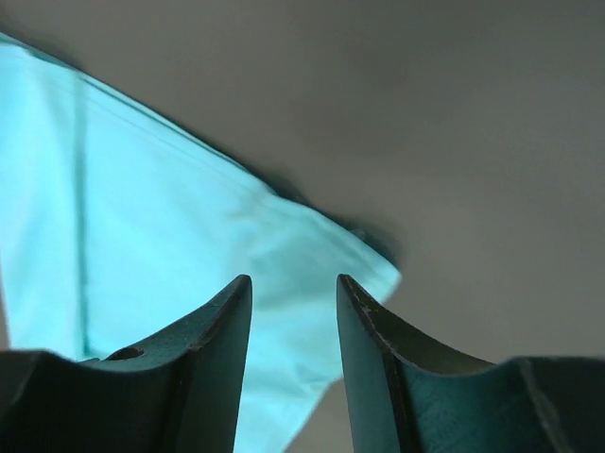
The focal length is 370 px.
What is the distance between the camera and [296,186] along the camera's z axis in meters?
0.222

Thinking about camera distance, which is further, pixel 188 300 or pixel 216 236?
pixel 188 300

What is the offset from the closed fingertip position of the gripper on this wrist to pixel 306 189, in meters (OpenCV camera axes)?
(0.006, -0.044, 0.072)

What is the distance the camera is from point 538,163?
0.571ft

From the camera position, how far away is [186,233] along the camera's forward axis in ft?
0.882

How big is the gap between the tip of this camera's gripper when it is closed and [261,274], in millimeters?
118

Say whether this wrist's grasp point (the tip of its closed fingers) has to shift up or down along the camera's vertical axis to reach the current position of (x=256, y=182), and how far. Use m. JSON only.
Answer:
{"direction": "up", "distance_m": 0.049}

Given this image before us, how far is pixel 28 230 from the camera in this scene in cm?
33.1

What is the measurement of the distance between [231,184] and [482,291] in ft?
0.540

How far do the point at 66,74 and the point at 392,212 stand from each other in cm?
22.0

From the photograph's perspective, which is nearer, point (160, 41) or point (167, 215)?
point (160, 41)

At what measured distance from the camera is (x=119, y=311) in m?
0.347

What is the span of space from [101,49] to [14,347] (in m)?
0.433

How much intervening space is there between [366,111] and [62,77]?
0.638 feet

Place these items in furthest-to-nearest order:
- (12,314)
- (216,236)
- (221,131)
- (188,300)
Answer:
(12,314)
(188,300)
(216,236)
(221,131)

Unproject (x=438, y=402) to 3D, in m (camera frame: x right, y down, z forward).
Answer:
(0.018, 0.023, 0.049)

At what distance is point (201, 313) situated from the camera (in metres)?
0.099

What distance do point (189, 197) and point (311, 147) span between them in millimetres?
96

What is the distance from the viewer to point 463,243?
205mm

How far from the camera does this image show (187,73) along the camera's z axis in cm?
20.9

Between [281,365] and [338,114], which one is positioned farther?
[281,365]

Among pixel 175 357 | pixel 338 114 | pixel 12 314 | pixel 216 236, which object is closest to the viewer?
pixel 175 357

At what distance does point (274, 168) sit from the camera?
22.0cm

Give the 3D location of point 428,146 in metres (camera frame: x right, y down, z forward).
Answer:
(0.064, -0.042, 0.186)

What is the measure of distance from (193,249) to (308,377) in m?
0.141

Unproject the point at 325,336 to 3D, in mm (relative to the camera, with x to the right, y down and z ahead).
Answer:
(17, 79, 274)

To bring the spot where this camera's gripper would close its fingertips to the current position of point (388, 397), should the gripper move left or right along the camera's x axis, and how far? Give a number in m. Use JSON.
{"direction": "right", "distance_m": 0.019}
